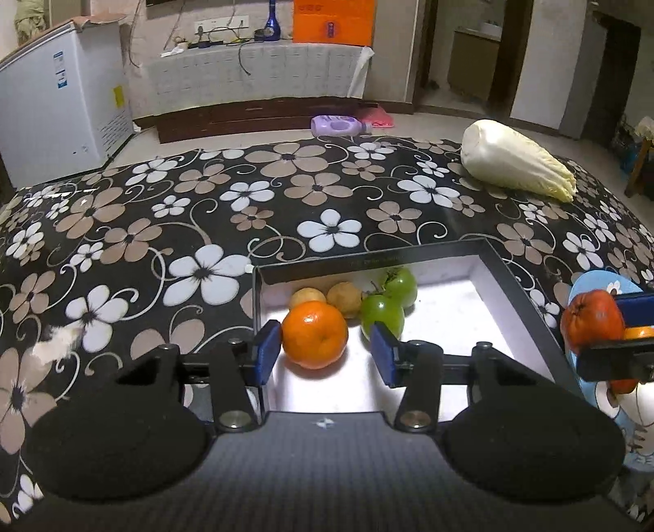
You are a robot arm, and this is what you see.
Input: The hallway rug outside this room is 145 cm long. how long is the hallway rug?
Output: The hallway rug is 145 cm long.
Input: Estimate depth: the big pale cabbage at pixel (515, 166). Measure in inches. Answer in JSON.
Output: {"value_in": 12.7}
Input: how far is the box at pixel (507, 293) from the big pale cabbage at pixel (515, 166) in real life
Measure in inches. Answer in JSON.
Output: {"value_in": 8.8}
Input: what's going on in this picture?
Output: A two-jawed gripper is over a table with a dark floral cover, facing a shallow box of fruit and veg, with a pale cabbage behind it and a plate of red produce to the right.
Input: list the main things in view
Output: gripper, open box, orange fruit, green and brown round items, pale cabbage, plate, floral tablecloth, white appliance
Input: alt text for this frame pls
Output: A gripper reaches toward an open box of produce on a floral tablecloth.
